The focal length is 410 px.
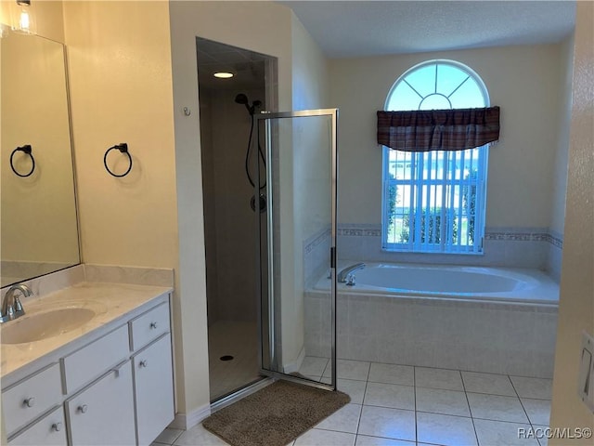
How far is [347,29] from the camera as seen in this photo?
10.7 feet

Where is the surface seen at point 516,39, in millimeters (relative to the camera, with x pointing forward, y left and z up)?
(3562, -1904, 1590)

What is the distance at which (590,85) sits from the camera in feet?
2.47

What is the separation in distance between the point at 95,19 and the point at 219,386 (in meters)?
2.41

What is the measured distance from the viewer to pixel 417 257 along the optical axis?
13.8 feet

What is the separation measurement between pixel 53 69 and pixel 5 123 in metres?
0.44

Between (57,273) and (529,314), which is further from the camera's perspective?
(529,314)

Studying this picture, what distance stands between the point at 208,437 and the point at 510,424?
5.82 ft

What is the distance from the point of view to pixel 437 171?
4.05 meters

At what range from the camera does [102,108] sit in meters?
2.26

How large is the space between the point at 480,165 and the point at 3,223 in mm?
3809

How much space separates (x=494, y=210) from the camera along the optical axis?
156 inches

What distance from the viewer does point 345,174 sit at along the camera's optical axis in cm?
429

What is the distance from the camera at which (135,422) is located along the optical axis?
1.97 m

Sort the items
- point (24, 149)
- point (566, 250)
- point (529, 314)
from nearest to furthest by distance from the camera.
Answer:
1. point (566, 250)
2. point (24, 149)
3. point (529, 314)

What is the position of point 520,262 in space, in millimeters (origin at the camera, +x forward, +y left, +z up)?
(3979, -2162, -382)

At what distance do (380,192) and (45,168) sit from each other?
300 centimetres

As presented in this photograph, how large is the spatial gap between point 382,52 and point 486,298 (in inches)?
95.9

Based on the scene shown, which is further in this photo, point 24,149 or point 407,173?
point 407,173

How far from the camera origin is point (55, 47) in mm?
2195

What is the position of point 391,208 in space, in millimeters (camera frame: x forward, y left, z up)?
(4250, -975, 149)

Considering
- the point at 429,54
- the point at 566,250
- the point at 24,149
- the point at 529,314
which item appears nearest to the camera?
the point at 566,250

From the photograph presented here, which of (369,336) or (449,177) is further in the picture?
(449,177)
